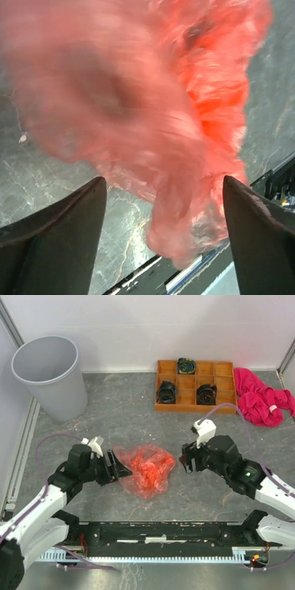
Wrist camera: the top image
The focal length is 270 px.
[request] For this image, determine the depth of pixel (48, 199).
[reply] The camera is 18.9 cm from pixel (48, 199).
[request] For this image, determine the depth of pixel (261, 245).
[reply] The camera is 8.3 cm from pixel (261, 245).
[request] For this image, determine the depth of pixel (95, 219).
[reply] The camera is 12.5 cm from pixel (95, 219).
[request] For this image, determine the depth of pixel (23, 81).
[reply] The camera is 16.1 cm from pixel (23, 81).
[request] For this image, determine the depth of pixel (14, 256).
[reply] The camera is 6.0 cm from pixel (14, 256).
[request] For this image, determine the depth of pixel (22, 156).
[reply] The camera is 17.1 cm from pixel (22, 156).
